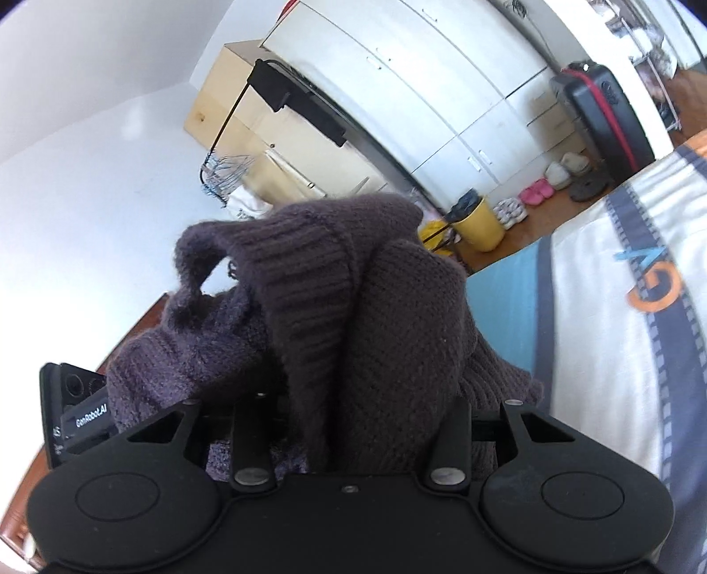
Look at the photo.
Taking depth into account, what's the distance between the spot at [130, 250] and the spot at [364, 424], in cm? Looks like 191.0 centimeters.
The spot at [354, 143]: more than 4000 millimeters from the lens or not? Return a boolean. false
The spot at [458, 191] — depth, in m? The spot at [458, 191] sits about 1.787 meters away.
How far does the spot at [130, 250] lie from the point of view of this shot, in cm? About 152.3 centimeters.
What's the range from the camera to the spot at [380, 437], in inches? Roughly 3.0 inches from the viewpoint.
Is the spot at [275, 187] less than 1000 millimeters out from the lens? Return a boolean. false
